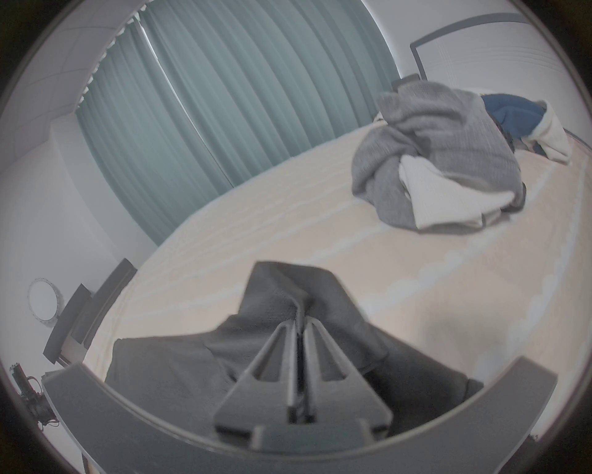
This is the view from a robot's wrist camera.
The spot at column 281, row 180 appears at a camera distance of 0.52 m.
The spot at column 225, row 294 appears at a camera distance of 0.20 m.
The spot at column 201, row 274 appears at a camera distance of 0.27 m.
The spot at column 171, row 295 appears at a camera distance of 0.27 m.
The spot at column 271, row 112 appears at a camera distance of 1.02 m.
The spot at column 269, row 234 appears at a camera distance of 0.27 m.
